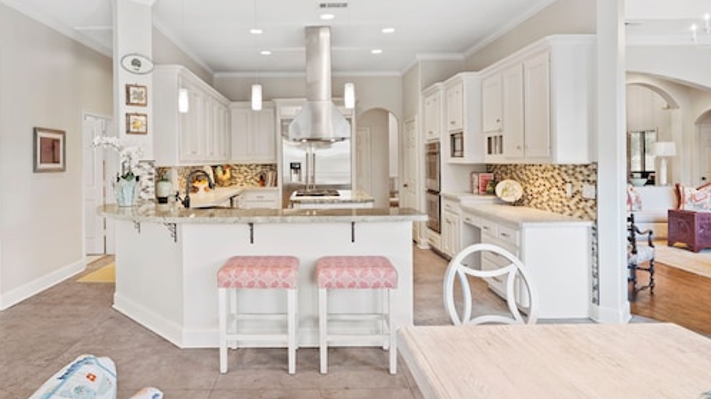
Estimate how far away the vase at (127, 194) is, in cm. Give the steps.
Endpoints: (126, 178), (126, 207)
True size ≈ 24.1 cm
Apparent size = 207 − 178 = 29 px
Focal length ≈ 450 px
Distance = focal length × true size ÷ apparent size = 450 × 24.1 ÷ 29 = 374.0 cm
